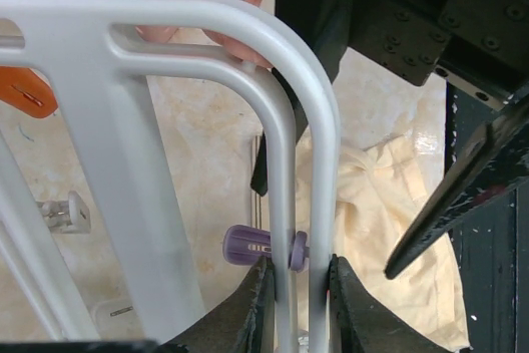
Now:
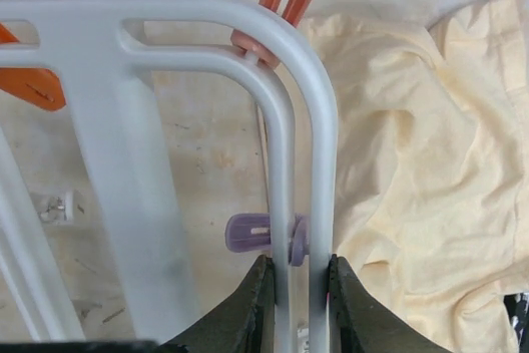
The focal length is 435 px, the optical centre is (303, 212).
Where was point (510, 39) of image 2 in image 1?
[408, 165]
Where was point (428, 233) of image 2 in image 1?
hidden
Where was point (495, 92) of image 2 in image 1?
[402, 203]
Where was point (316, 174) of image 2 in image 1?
moved
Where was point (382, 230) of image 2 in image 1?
hidden
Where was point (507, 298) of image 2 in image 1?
out of view
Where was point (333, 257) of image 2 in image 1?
on the gripper
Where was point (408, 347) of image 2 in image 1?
on the gripper
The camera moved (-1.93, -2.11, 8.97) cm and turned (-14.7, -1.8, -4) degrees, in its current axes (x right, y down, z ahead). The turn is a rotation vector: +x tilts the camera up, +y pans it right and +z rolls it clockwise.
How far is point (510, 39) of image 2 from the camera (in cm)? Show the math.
Match in image 1: (408, 165)
Lens distortion: small
With the camera's turn undone = (408, 165) rotated by (14.7, 1.8, 4) degrees = (437, 54)
Shift in x = 437 - 510 = -73 px
Pixels from centre = 437 - 303 = 134 px
Depth = (focal length * move right - pixels from centre * move ahead) / shift = (435 * (-1.93) - 134 * 8.97) / (-73) = (-839.55 - 1201.98) / (-73) = -2041.53 / (-73) = 28.0 cm
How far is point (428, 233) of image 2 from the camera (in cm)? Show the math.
Match in image 1: hidden, so can't triangulate
Estimated depth: about 28.7 cm
